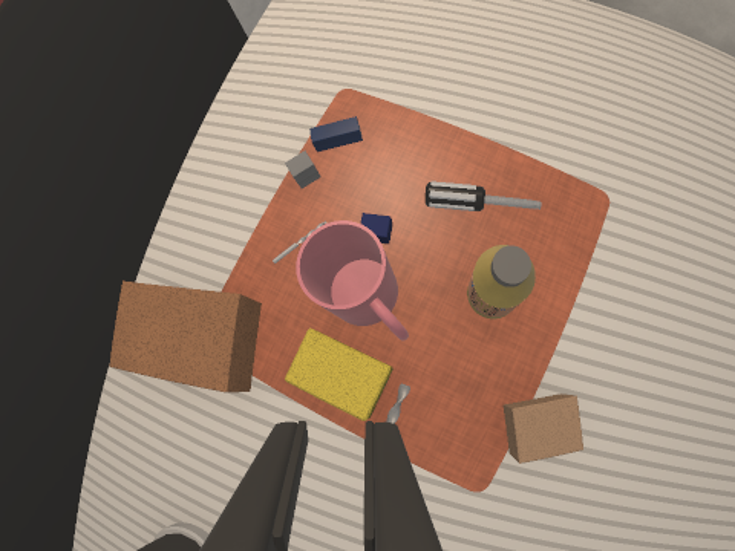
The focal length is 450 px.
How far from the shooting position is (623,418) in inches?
15.24

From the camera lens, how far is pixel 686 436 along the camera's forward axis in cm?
36.9

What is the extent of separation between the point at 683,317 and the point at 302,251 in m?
0.40

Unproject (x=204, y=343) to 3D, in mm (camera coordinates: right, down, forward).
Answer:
(-159, 66, 411)

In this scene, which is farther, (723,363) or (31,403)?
(31,403)

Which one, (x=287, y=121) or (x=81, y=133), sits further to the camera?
(x=81, y=133)

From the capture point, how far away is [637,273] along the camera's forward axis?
417 millimetres

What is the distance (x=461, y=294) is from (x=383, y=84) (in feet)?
0.90

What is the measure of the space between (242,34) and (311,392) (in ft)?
2.69

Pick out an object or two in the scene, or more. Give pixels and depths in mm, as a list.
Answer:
- block (378, 225): 445 mm
- bottle (501, 280): 323 mm
- screwdriver (469, 198): 435 mm
- box (544, 427): 349 mm
- sponge (339, 374): 415 mm
- mug (349, 274): 460 mm

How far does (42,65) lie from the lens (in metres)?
0.45

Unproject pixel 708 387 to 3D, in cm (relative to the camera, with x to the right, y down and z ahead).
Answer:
(37.0, 12.4, 37.6)

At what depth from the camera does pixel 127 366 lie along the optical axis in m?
0.42

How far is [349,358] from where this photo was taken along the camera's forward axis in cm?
41.7

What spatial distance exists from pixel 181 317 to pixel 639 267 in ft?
1.58

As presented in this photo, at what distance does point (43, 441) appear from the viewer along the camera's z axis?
0.61 m

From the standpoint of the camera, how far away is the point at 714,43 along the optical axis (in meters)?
0.46

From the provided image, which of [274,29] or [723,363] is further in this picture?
[274,29]
